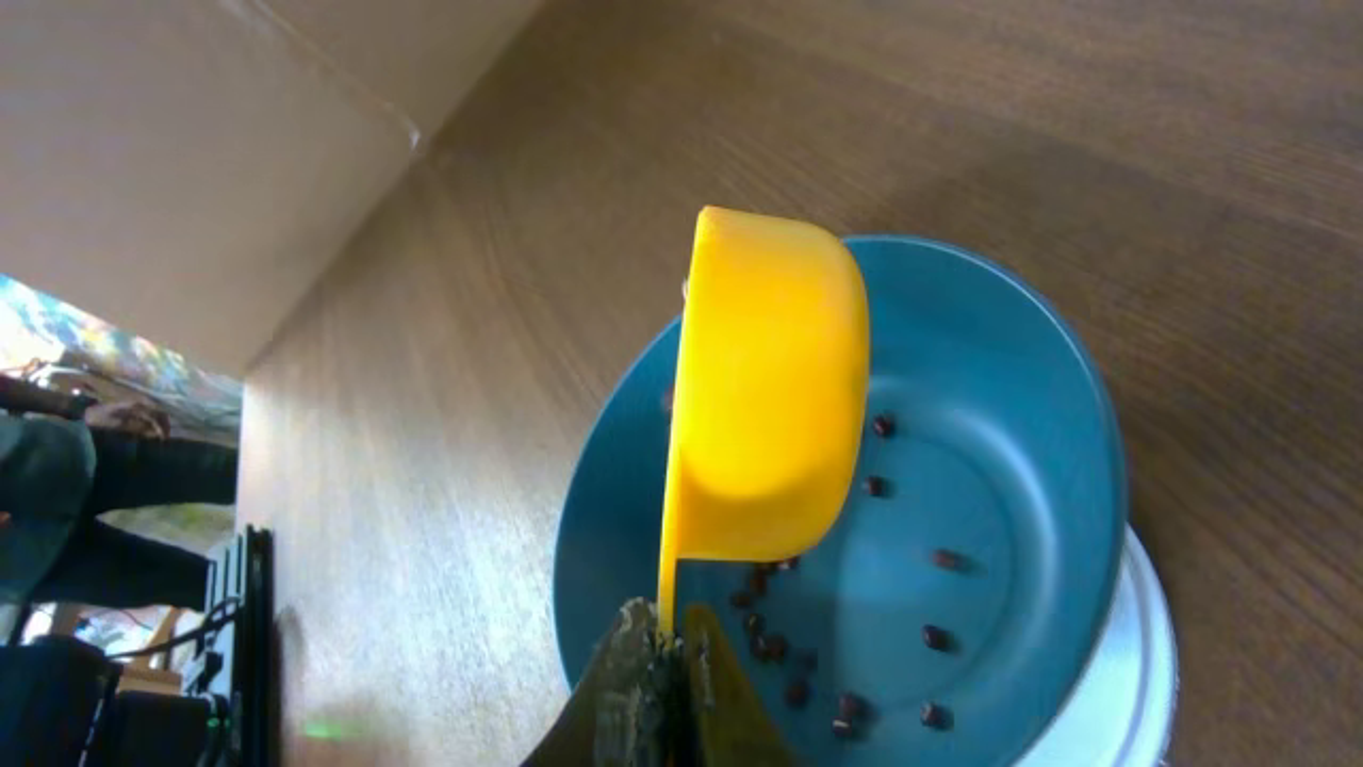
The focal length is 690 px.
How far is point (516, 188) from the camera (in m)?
0.634
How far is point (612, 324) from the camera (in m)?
0.447
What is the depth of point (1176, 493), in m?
0.220
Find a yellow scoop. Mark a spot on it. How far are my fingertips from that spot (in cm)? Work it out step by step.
Where the fingertips would meet: at (673, 636), depth ~ 9.5 cm
Yellow scoop: at (774, 358), depth ~ 10.2 cm
Forward = object depth - fingertip depth = 10.2 - 9.5 = 0.7 cm
Right of the fingertips ~ 1.5 cm
Down from the fingertips ~ -3.8 cm
Total distance = sqrt(forward**2 + right**2 + down**2) = sqrt(0.7**2 + 1.5**2 + (-3.8)**2) = 4.1 cm
